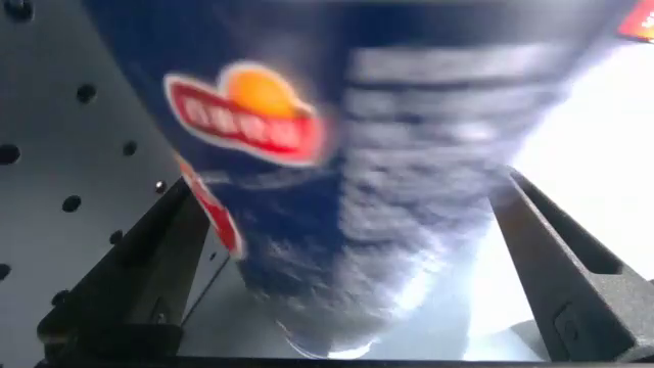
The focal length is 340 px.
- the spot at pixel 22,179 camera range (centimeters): 9.1
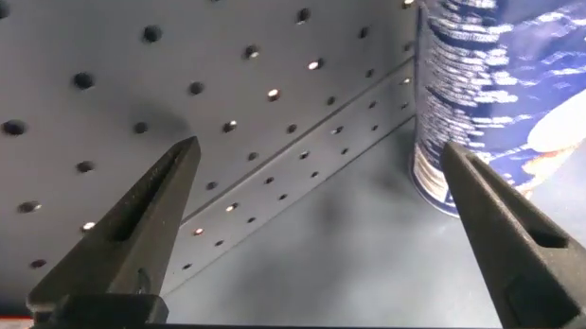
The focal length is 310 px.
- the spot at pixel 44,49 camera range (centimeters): 8.9
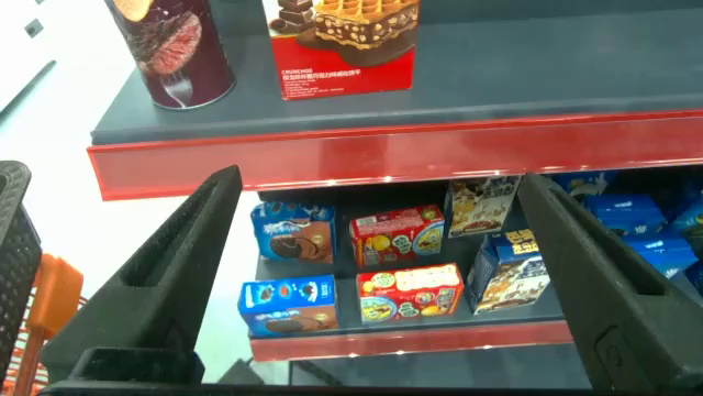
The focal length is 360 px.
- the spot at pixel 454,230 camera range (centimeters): 60.9
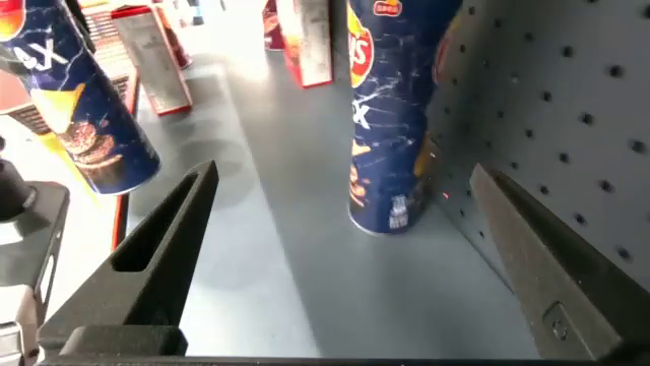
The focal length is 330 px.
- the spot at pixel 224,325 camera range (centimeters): 25.4
